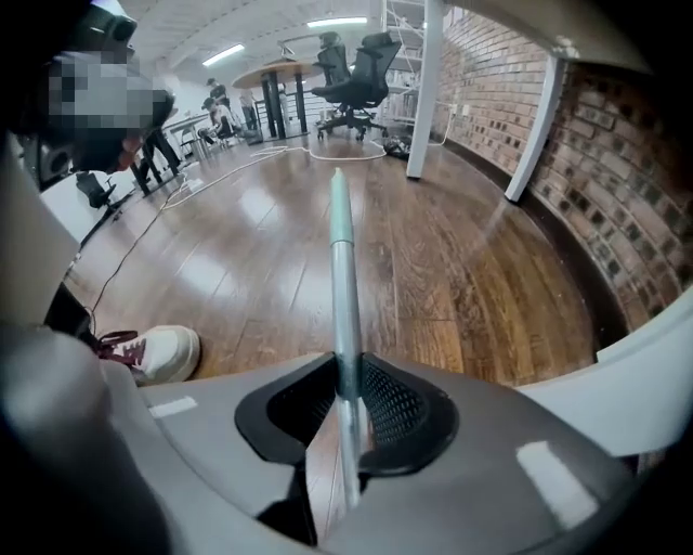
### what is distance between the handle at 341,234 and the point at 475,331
260 millimetres

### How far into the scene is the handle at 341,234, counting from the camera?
128 millimetres

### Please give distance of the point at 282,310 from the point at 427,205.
473 millimetres

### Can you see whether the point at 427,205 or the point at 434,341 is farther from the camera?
The point at 427,205

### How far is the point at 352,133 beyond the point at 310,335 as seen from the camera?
1133 millimetres

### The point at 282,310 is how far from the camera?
246 millimetres

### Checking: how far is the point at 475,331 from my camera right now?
217 millimetres

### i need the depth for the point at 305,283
277 millimetres

